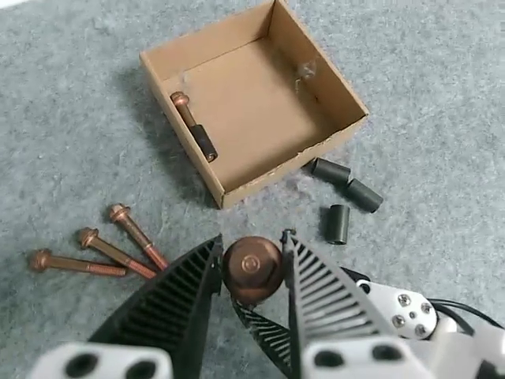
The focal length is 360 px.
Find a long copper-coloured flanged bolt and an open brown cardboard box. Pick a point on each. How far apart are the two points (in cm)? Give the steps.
Long copper-coloured flanged bolt: pixel (252, 268), depth: about 12.2 cm
Open brown cardboard box: pixel (328, 87), depth: about 34.9 cm
Difference in the image plane: about 14.6 cm
Depth difference = 34.9 - 12.2 = 22.7 cm
Total distance = sqrt(difference in the image plane^2 + depth difference^2) = sqrt(14.6^2 + 22.7^2) = 27.0 cm
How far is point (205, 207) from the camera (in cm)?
33.0
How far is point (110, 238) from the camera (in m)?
0.313
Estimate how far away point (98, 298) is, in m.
0.295
